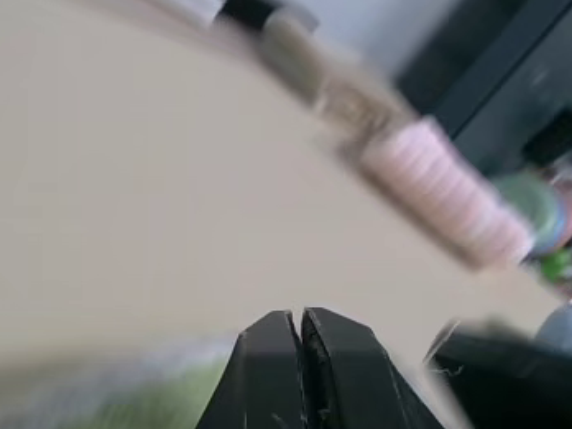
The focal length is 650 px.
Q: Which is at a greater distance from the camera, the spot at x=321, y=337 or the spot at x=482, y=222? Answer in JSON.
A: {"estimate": "spot at x=482, y=222"}
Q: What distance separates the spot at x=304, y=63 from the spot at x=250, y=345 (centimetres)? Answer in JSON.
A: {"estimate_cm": 54.2}
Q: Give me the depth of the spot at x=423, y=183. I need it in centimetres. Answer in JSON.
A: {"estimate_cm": 51.4}
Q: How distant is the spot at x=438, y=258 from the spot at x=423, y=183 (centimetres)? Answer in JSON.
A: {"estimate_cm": 6.3}
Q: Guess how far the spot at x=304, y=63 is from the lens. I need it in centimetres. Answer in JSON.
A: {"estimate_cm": 60.1}
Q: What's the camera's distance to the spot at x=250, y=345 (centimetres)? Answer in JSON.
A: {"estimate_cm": 8.1}
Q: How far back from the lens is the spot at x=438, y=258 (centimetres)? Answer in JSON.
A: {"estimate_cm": 48.8}
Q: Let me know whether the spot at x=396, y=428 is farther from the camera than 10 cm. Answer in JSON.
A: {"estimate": false}
